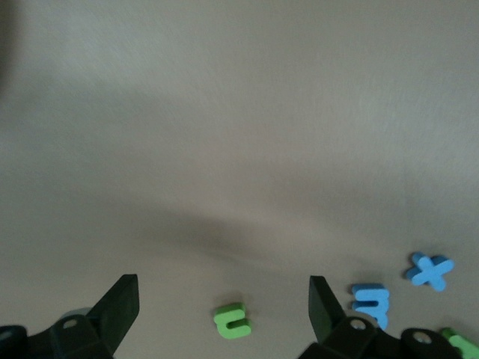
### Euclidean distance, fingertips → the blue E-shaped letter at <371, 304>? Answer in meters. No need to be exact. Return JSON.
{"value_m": 0.12}

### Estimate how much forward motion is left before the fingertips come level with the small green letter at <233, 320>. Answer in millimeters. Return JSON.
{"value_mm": 47}

